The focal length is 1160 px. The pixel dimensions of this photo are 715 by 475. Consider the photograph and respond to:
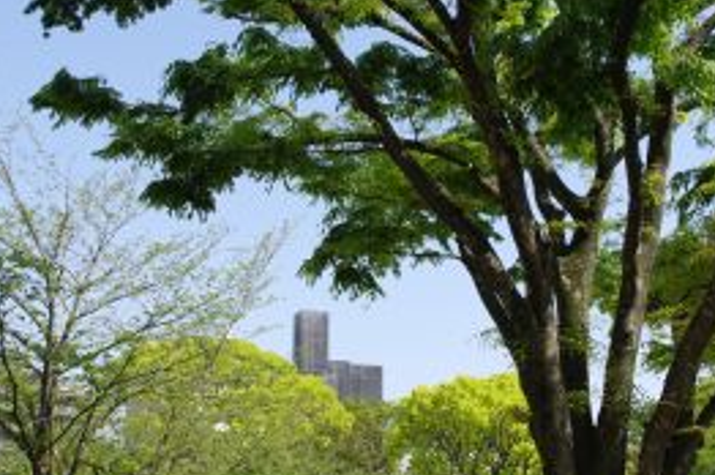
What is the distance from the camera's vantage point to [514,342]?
1303cm

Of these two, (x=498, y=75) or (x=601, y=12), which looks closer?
(x=601, y=12)

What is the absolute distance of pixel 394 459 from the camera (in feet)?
179

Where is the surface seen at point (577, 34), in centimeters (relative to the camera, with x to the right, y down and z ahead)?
(210, -195, 1094)

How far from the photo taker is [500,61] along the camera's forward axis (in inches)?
512

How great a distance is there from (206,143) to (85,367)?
6346 mm

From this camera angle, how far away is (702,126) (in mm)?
13781

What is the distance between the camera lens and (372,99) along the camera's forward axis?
41.8 ft

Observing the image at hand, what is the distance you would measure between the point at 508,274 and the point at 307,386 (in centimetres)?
4737

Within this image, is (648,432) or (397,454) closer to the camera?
(648,432)

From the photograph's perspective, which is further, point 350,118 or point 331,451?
point 331,451

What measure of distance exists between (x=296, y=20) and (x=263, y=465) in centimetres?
1228

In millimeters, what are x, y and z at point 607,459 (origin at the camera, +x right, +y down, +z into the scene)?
(2675, 2361, 12615)

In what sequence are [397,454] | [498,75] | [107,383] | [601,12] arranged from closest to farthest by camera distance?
[601,12] < [498,75] < [107,383] < [397,454]

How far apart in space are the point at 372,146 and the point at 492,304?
2376mm

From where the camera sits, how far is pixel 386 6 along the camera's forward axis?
508 inches

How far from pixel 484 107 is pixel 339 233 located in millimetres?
3535

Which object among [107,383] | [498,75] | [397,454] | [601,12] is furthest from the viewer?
[397,454]

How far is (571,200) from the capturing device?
1391 cm

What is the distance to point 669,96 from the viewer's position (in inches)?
509

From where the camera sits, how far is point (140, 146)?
13445 millimetres

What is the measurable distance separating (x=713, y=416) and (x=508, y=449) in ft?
121

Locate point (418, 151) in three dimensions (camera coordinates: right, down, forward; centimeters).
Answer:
(73, -102, 1369)
